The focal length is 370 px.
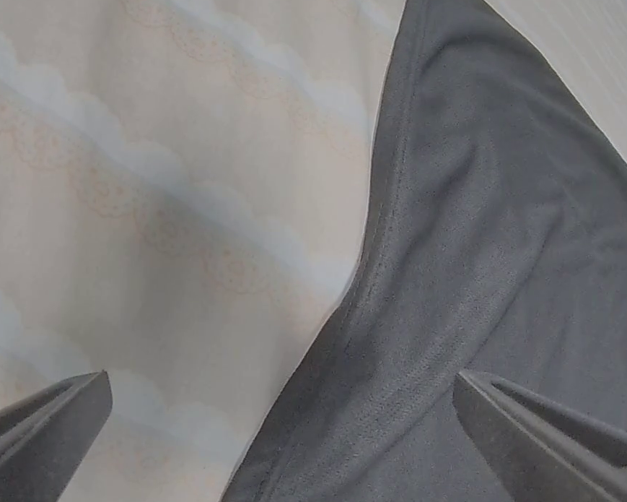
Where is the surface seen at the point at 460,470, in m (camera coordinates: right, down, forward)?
(0.075, 0.112, 0.174)

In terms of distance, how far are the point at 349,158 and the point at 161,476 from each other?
15.4 cm

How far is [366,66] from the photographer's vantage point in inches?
7.36

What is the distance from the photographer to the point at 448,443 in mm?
171

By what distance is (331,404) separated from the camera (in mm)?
143

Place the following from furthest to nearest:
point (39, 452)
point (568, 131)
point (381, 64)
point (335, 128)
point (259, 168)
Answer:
point (568, 131) > point (381, 64) > point (335, 128) > point (259, 168) > point (39, 452)

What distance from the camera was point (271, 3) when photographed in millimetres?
163

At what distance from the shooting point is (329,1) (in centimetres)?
18.2

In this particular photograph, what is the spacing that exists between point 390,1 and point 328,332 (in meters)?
0.203

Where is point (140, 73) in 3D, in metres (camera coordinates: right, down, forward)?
(-0.069, -0.070, 0.129)

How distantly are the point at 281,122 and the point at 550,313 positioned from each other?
8.35 inches

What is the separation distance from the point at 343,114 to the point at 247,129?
5.1cm

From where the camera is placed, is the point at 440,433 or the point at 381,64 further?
the point at 381,64

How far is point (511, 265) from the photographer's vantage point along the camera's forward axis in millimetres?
213

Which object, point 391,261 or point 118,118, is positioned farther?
point 391,261

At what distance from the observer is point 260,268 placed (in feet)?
0.484

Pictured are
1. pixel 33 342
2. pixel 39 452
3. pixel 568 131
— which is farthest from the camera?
pixel 568 131

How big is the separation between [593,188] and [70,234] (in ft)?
1.277

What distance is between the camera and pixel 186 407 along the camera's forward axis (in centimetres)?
12.7

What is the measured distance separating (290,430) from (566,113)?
1.123ft

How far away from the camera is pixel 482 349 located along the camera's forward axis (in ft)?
0.626

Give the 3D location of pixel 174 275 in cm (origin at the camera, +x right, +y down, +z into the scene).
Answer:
(-5.0, 1.0, 13.1)

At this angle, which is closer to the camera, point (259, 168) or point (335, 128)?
point (259, 168)
